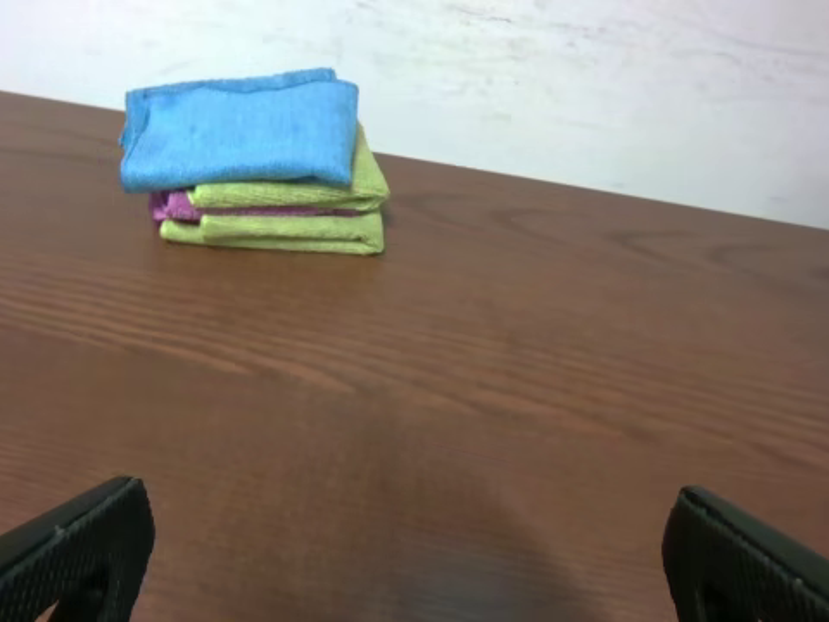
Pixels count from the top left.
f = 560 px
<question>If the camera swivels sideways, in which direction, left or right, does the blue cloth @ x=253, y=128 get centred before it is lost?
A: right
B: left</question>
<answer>B</answer>
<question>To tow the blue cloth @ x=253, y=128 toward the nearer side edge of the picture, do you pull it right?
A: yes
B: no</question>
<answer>B</answer>
